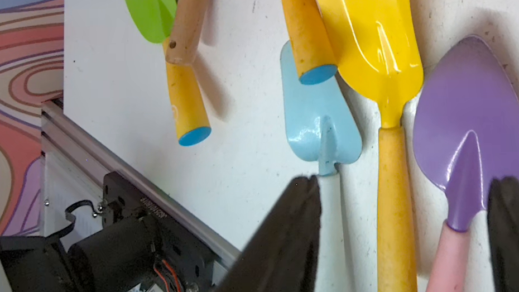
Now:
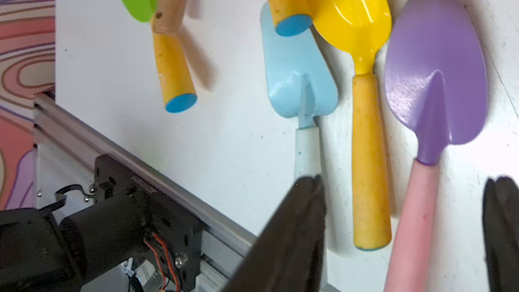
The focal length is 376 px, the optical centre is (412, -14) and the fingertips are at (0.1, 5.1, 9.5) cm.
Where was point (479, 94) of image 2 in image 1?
[517, 162]
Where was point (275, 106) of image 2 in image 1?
[294, 148]
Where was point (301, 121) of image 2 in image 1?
[321, 167]
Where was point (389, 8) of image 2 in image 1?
[420, 60]
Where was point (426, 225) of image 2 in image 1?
out of view
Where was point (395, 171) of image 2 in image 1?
[422, 229]
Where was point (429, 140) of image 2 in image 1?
[461, 206]
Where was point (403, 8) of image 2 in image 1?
[436, 64]
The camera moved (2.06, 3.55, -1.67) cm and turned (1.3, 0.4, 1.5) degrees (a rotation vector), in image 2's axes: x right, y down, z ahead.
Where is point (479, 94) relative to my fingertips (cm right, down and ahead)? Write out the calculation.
Match in image 1: (517, 162)
Lens distortion: small
With the camera's turn undone = (517, 162) rotated by (-1.3, -0.4, -1.5) degrees = (520, 169)
Parallax in y = 169 - 94 = 75 px
Pixels from centre = 169 - (-14) = 183 px
Depth = (focal length × move down - pixels from centre × move ahead) / parallax = (376 × 3.55 - 183 × (-1.67)) / 75 = (1334.8 - (-305.61)) / 75 = 1640.41 / 75 = 21.9 cm
Right of the camera ≈ 3.9 cm
Down from the camera ≈ 5.9 cm
From the fingertips = (right, down, depth) - fingertips = (3.9, 5.9, 21.9) - (0.1, 5.1, 9.5) = (3.8, 0.8, 12.4) cm
Would closing now pinch that exact spot? no
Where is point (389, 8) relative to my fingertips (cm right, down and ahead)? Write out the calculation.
Match in image 1: (420, 60)
Lens distortion: small
With the camera's turn undone = (420, 60) rotated by (-1.3, -0.4, -1.5) degrees = (419, 69)
Parallax in y = 69 - 8 = 61 px
Pixels from centre = 69 - (-14) = 83 px
Depth = (focal length × move down - pixels from centre × move ahead) / parallax = (376 × 3.55 - 83 × (-1.67)) / 61 = (1334.8 - (-138.61)) / 61 = 1473.41 / 61 = 24.2 cm
Right of the camera = (x - centre x) × depth / focal length = (389 - 412) × 24.2 / 376 = -1.5 cm
Down from the camera = (y - centre y) × depth / focal length = (8 - (-14)) × 24.2 / 376 = 1.4 cm
From the fingertips = (right, down, depth) - fingertips = (-1.5, 1.4, 24.2) - (0.1, 5.1, 9.5) = (-1.6, -3.7, 14.7) cm
Would closing now pinch that exact spot? no
